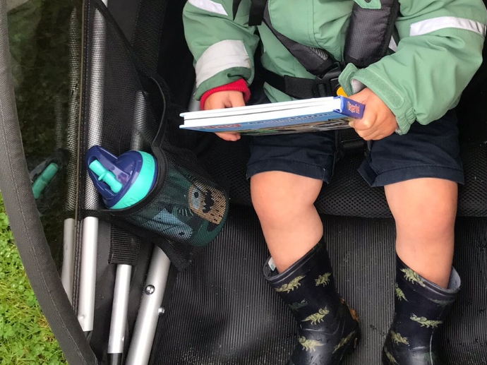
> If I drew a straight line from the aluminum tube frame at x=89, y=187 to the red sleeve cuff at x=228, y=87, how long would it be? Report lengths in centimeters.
approx. 19.5 centimeters
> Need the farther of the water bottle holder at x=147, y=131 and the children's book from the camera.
the water bottle holder
